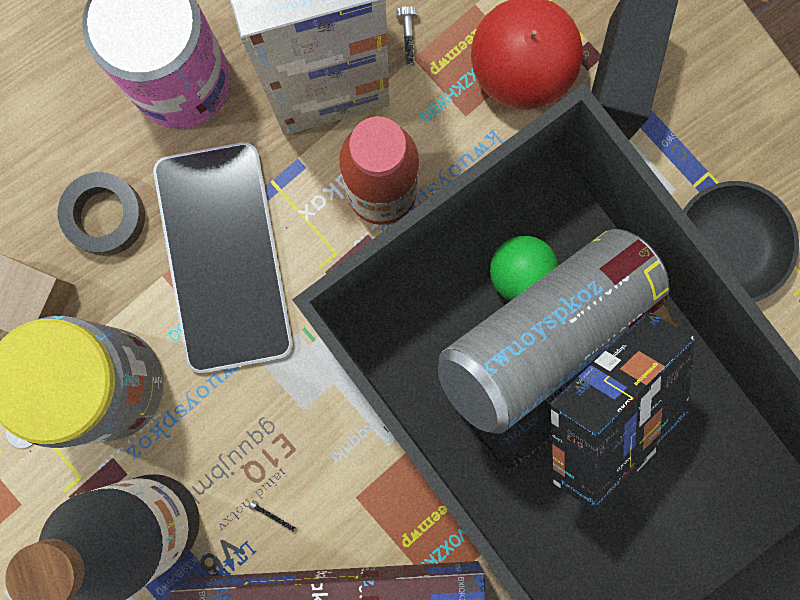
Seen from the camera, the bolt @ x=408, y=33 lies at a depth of 29.6 inches.
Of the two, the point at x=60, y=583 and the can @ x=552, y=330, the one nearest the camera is the point at x=60, y=583.
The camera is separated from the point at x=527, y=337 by 23.4 inches.
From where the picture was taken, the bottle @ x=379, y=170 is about 24.2 inches away.
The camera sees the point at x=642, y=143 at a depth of 29.7 inches.
